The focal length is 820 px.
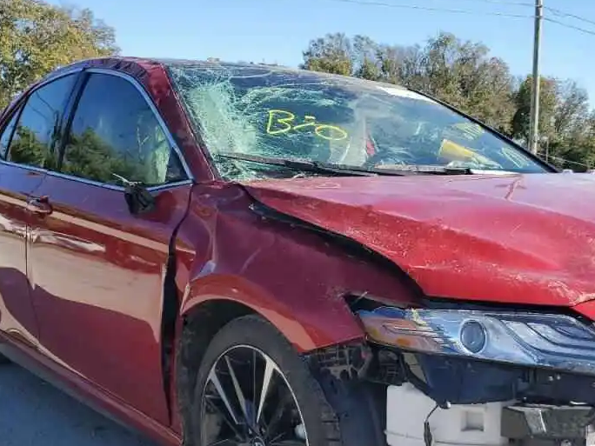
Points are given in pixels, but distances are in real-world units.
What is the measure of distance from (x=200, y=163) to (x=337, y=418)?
1.21 metres

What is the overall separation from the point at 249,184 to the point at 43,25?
46.7 m

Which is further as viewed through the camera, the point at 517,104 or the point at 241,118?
the point at 517,104

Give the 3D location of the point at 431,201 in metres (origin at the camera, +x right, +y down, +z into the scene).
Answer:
(0.44, -0.07, 2.67)

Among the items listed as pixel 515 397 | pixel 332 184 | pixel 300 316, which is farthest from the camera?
pixel 332 184

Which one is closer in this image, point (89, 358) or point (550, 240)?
point (550, 240)

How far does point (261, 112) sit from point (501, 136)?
1.45 m

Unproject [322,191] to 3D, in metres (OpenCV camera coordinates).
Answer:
(0.08, -0.10, 2.75)

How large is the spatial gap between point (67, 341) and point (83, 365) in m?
0.17

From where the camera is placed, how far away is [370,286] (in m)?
2.29

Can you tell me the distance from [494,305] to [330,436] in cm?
63

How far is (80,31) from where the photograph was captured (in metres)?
50.1

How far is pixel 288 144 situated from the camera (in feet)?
11.2

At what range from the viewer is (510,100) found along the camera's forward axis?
5748 cm

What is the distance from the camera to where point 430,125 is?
3965 millimetres

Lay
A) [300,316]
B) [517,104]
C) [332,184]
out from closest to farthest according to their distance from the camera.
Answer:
[300,316] < [332,184] < [517,104]

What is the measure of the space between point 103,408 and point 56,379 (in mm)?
579

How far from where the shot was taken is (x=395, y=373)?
2217mm

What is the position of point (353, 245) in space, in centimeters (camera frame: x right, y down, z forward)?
(16, 7, 238)

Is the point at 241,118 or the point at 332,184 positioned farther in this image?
the point at 241,118

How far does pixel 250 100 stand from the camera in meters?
3.62

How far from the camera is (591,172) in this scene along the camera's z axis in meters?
3.92

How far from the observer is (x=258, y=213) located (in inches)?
108
